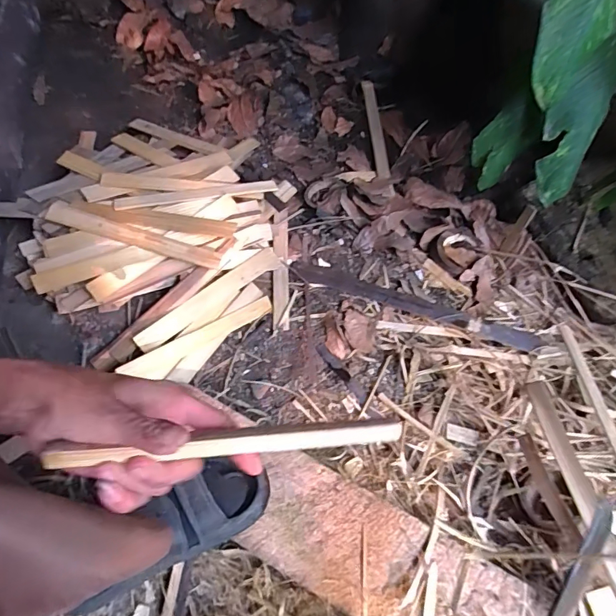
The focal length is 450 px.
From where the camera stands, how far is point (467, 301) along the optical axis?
0.698m

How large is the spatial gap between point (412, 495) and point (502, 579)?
12.1 centimetres

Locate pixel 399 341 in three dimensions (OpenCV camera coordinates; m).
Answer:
(0.132, 0.048, 0.652)

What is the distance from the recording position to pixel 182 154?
2.493 feet

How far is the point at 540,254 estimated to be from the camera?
696mm

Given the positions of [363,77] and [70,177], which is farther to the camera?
[363,77]

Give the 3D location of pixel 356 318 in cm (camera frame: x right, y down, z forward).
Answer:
(7.0, 1.6, 65.5)

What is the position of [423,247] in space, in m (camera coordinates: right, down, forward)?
(0.194, -0.102, 0.757)

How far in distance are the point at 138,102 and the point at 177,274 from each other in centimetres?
50.0

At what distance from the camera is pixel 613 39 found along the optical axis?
52.2 cm

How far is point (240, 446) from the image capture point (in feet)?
0.978

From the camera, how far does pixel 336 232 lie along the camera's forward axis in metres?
0.752

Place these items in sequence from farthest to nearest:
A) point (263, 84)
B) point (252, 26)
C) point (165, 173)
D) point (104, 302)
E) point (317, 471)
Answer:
point (252, 26), point (263, 84), point (165, 173), point (104, 302), point (317, 471)

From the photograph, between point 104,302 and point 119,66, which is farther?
point 119,66

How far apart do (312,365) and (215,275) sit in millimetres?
186

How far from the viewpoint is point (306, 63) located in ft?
3.142

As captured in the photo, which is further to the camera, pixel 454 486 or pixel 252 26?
pixel 252 26

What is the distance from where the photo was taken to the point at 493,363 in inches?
25.36

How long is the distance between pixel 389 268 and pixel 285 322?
201 mm

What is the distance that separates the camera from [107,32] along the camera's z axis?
1.014 meters

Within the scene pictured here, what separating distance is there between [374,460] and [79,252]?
46.4 cm

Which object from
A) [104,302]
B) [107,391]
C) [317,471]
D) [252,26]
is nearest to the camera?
[107,391]

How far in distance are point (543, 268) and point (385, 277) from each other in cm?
24.0
